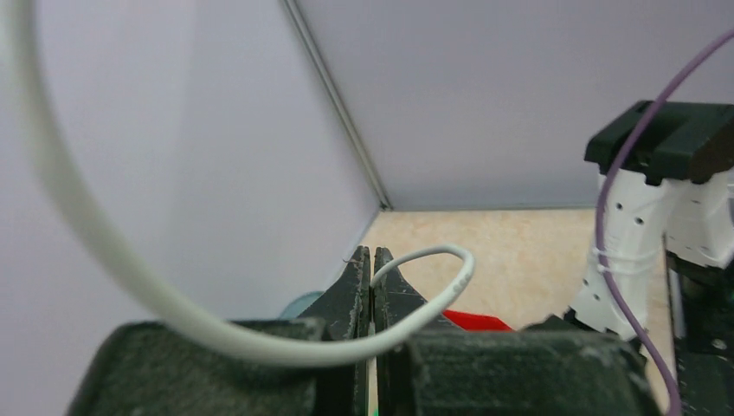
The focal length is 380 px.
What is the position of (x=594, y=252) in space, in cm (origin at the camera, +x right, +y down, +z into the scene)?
(23.6, 4.7, 39.5)

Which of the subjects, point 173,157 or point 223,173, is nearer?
point 173,157

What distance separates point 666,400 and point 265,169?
32.08 inches

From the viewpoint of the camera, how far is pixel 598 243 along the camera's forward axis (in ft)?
1.28

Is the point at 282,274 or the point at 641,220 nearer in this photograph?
the point at 641,220

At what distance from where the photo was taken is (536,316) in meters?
0.69

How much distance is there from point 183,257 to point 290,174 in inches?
12.53

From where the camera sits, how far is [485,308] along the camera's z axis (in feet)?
2.47

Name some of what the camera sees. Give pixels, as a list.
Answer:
- single white wire (468,264)

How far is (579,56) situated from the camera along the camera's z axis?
2.368 ft

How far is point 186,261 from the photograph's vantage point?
695mm

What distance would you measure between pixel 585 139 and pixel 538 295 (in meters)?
0.36

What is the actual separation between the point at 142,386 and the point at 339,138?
1.06 metres

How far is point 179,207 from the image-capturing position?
27.03 inches

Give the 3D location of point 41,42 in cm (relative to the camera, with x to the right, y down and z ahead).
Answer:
(-47.3, -23.6, 52.9)

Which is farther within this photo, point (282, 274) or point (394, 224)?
point (394, 224)

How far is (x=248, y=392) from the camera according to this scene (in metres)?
0.03

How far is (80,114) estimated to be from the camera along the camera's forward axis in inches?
22.18
